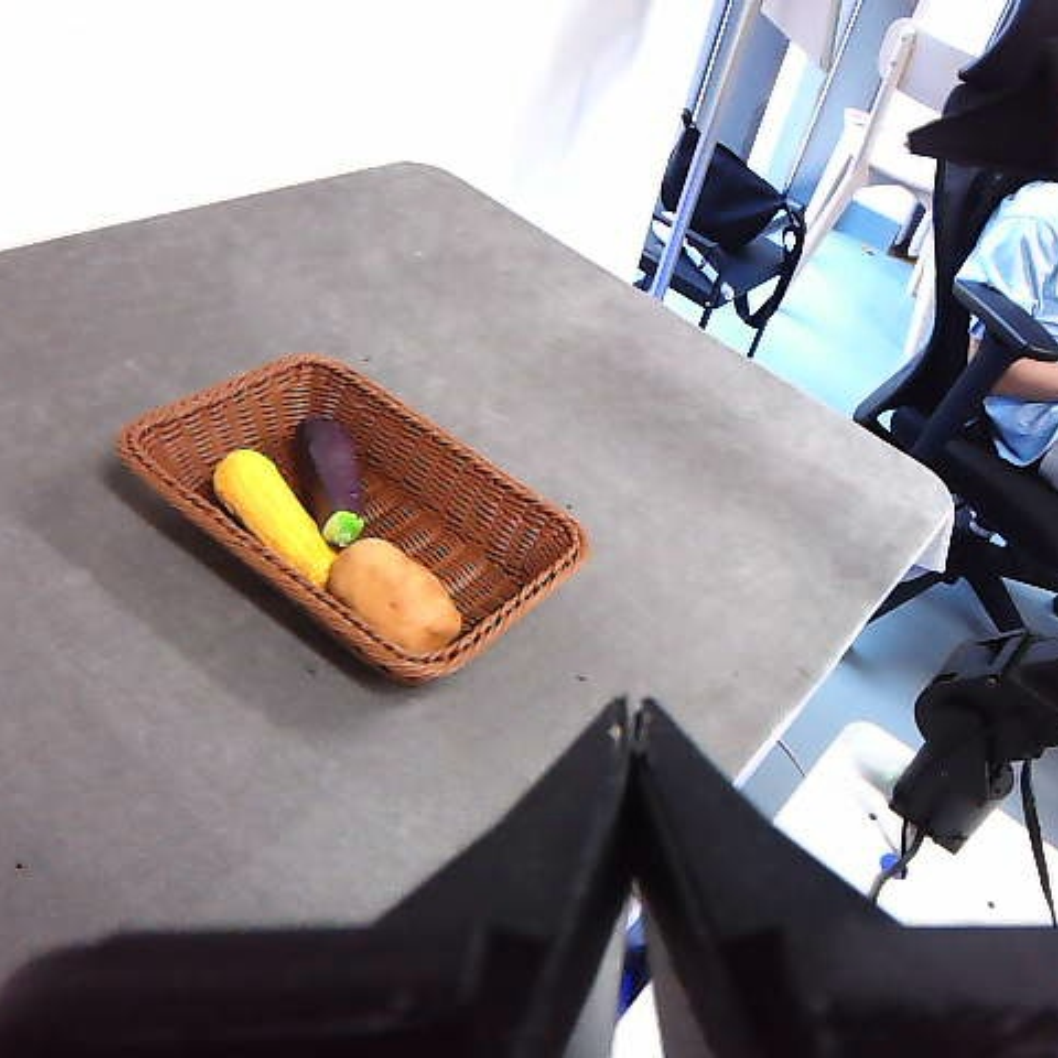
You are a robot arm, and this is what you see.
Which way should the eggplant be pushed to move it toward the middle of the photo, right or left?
Right.

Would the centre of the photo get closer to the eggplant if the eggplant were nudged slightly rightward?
Yes.

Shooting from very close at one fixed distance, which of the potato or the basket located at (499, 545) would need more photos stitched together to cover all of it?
The basket.

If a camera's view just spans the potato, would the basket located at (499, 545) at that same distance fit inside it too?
No.

